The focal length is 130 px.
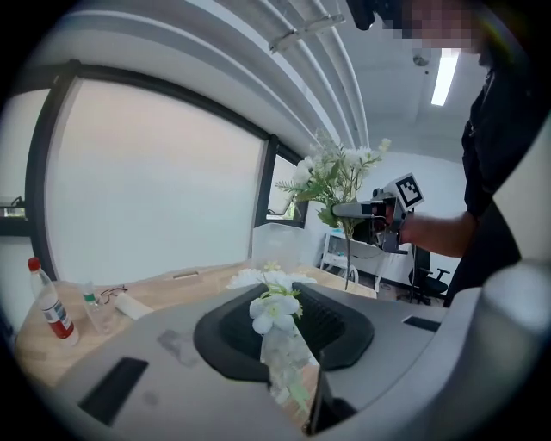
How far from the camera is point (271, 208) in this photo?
1.57 metres

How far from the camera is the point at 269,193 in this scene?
3.988 ft

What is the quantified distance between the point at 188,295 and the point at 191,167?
2.407 feet

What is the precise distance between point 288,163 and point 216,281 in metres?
1.40

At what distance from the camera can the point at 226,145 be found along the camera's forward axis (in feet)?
2.80

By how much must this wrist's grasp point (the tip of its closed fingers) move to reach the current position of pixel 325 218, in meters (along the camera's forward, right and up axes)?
(0.164, 0.097, 0.057)

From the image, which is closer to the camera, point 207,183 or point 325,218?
point 325,218

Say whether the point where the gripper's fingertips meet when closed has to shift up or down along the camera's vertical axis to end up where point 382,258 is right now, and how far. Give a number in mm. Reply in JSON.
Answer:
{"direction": "down", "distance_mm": 794}

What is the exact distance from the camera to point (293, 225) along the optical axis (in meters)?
1.72

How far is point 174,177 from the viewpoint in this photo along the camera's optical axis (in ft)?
2.13

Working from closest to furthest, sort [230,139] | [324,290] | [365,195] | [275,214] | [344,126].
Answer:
[324,290]
[230,139]
[344,126]
[275,214]
[365,195]

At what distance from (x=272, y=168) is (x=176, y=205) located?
0.86 meters

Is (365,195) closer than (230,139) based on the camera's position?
No

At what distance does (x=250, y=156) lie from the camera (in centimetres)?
104.3

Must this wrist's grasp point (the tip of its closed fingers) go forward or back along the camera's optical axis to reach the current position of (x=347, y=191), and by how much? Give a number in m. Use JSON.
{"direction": "forward", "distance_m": 0.137}

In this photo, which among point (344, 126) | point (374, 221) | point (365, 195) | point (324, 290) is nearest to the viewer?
point (324, 290)

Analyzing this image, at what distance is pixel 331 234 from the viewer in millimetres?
1968

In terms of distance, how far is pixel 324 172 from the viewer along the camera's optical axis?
0.814 ft

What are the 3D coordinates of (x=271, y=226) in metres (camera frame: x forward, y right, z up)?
(0.908, -0.036, -0.048)

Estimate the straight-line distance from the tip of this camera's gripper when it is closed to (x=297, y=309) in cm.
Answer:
2.7

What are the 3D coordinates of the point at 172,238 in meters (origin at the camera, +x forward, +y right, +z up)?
(0.713, -0.679, -0.118)

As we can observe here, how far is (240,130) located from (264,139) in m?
0.25

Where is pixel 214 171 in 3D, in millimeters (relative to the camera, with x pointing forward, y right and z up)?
(841, -439, 343)

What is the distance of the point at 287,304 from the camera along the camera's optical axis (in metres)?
0.09

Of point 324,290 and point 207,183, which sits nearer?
point 324,290

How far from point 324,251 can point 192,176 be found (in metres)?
2.05

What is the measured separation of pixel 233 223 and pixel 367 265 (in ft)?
9.57
